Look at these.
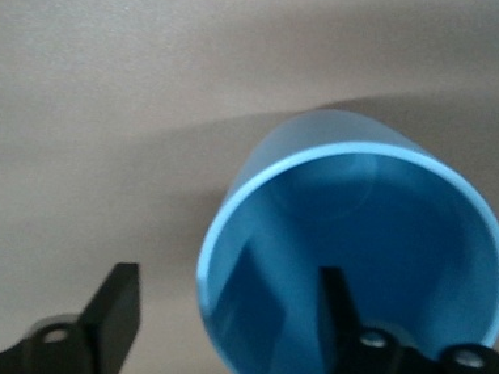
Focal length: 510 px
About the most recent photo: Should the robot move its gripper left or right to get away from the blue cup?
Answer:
left
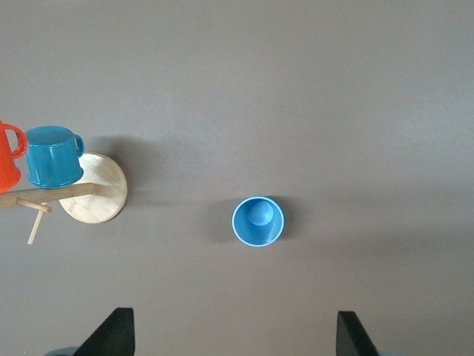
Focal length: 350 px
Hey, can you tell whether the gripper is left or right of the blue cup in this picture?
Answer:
right
